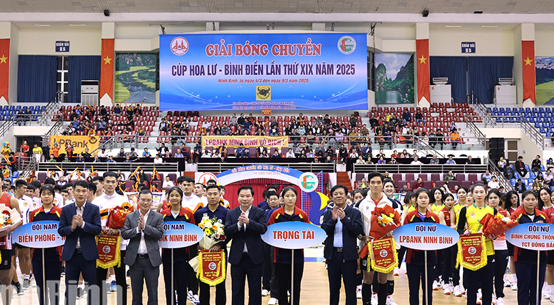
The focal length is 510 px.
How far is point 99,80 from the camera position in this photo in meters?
31.3

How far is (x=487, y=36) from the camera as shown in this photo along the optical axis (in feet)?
106

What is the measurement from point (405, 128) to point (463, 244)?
20.2m

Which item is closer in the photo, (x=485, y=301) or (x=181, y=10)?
(x=485, y=301)

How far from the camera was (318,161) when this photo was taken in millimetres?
21297

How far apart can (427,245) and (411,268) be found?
15.7 inches

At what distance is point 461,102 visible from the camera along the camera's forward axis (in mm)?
32039

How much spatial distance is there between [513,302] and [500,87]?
26353mm

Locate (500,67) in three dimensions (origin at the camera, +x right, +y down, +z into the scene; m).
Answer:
(13.77, -5.25, 32.24)

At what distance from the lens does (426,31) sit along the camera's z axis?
30632mm

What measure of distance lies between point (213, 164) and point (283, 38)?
1097cm

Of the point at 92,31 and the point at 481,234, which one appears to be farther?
the point at 92,31

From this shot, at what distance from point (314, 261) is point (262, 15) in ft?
65.9

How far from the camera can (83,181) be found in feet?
20.3

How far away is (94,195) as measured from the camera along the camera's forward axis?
6770 mm

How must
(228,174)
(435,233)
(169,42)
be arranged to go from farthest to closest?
(169,42) → (228,174) → (435,233)

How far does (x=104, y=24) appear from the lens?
3013cm

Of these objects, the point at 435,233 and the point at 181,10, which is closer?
the point at 435,233

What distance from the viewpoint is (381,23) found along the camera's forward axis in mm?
30652

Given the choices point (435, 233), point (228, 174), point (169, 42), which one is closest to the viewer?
point (435, 233)

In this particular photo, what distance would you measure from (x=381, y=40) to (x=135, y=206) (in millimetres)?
26003

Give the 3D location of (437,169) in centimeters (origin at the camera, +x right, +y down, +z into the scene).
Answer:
(643, 68, 2082)

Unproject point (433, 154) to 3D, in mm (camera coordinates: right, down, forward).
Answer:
(6861, 79, 22700)
